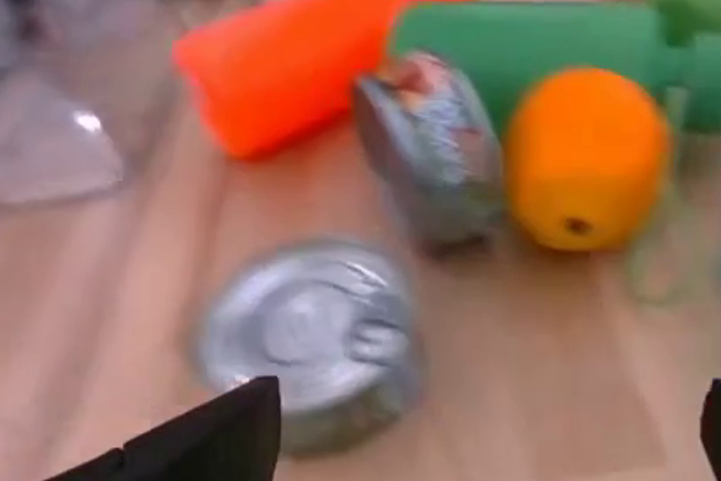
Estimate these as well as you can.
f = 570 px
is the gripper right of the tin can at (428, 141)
yes

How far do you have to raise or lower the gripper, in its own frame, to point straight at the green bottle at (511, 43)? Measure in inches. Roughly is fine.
up: 3

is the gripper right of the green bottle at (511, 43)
no

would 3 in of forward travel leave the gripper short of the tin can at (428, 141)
yes

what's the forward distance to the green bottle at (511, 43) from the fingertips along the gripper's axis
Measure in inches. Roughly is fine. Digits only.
8

